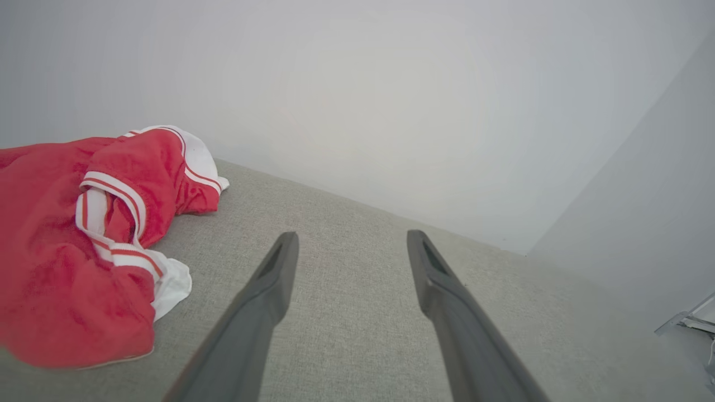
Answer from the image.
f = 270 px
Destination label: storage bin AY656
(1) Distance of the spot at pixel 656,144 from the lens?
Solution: Estimated at 25.3 in.
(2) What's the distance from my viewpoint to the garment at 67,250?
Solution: Maybe 7.0 in.
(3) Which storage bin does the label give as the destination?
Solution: Bin AY656
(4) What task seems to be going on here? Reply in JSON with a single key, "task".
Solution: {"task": "probably handling or picking up a piece of clothing"}
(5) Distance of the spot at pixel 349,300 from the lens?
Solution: I'd say 10.8 in.
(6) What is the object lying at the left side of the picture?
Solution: It is a crumpled piece of red clothing with white, red-striped trim.
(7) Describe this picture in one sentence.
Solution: Two dark gripper fingers reach over a plain grey surface beside pale walls, with a crumpled red garment with striped white trim lying on the left.
